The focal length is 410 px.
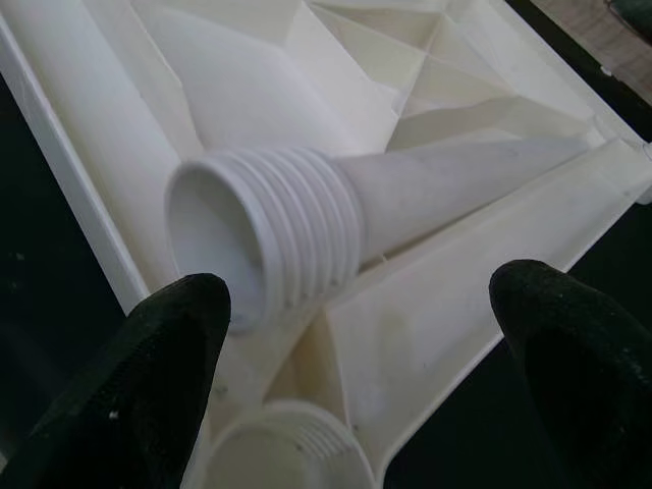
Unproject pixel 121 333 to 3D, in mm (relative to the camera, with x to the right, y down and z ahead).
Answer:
(-34, 16, 69)

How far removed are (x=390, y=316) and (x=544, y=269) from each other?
0.094 meters

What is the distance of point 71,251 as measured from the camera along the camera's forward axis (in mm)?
157

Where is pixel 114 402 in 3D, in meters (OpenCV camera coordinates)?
(-0.030, 0.023, 0.058)

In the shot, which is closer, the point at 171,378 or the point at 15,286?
the point at 171,378

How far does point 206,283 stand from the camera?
0.289ft

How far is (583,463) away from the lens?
2.70 inches

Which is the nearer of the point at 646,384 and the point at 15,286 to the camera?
the point at 646,384

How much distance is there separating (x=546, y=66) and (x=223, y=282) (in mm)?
355

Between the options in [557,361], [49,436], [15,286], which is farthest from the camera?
[15,286]

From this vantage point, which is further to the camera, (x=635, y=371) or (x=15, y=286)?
(x=15, y=286)

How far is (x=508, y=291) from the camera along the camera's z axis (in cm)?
9.2

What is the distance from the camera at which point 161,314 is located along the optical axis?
72 millimetres

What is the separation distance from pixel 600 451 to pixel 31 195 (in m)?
0.193

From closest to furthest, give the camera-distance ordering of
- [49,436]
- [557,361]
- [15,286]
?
[49,436], [557,361], [15,286]

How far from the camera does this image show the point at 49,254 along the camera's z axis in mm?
154

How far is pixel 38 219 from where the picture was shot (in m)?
0.158

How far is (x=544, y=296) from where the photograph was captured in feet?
0.257

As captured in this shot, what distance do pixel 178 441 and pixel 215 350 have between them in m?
0.022

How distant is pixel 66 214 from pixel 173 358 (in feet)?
0.409

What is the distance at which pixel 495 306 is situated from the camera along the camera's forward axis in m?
0.100

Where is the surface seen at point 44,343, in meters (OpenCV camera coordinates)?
(-0.096, 0.035, 0.140)
